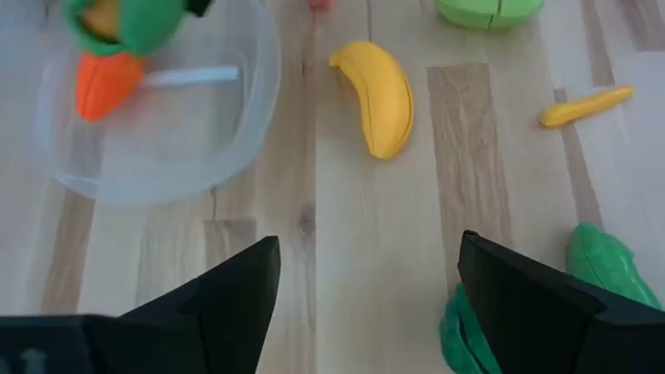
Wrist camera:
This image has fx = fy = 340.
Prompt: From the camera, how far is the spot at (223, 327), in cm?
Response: 6.6 cm.

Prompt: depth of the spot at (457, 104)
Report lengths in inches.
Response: 9.9 in.

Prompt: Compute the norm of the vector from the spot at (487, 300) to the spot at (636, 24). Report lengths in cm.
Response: 29.4 cm.

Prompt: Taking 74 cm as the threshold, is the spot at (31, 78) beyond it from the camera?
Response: No.

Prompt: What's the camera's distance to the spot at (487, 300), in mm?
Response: 88 mm.

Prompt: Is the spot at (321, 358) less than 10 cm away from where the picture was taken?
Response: No.

